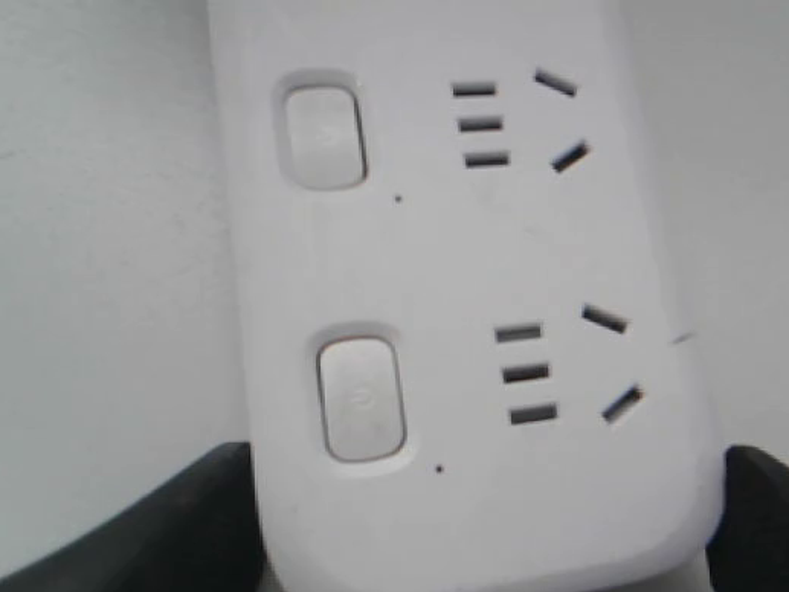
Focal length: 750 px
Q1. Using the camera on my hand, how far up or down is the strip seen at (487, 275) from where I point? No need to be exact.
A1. 4 cm up.

